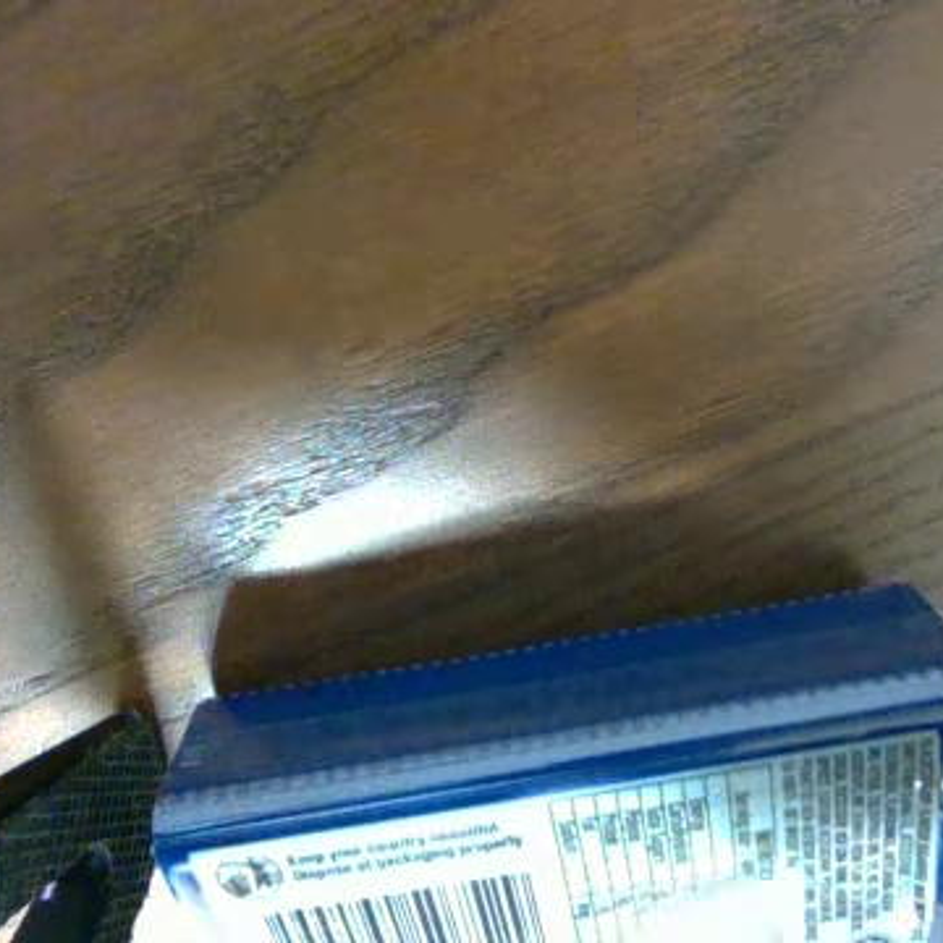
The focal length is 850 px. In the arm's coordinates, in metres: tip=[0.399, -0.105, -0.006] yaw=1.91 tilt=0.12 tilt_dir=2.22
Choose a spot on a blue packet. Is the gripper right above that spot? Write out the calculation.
Blue packet: pixel (705, 776)
Spot straight below the gripper: (543, 779)
Error right in the picture ≈ 0.013 m
Error up in the picture ≈ 0.013 m
Picture right, in the arm's axes = (cos(yaw), sin(yaw)) = (cos(1.91), sin(1.91)) = (-0.333, 0.943)
Picture up, in the arm's axes = (-sin(yaw), cos(yaw)) = (-0.943, -0.333)
Move = error right * picture right + error up * picture up = 0.013 * (-0.333, 0.943) + 0.013 * (-0.943, -0.333) = (-0.017, 0.008) m
New position = tip + move = (0.399, -0.105) + (-0.017, 0.008) = (0.382, -0.097) m
Distance to move = sqrt((-0.017)^2 + 0.008^2) = 0.019 m
Lined up (within 0.02 m)? 0.019 < 0.02, so yes
